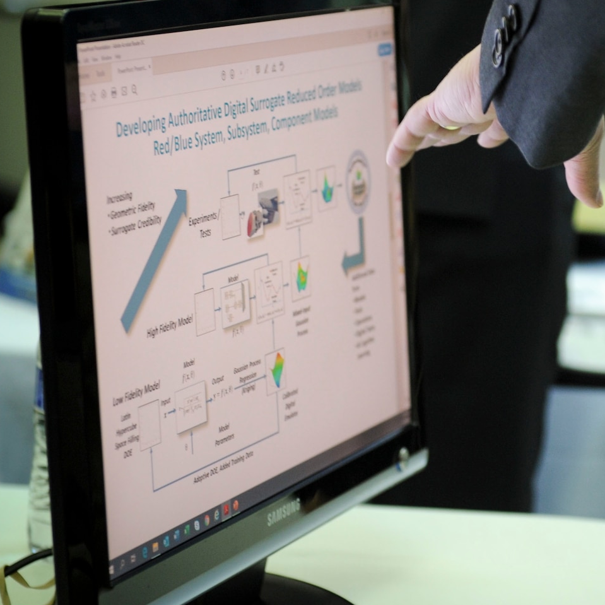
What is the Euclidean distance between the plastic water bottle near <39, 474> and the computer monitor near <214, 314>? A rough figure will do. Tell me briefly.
I get 10 in.
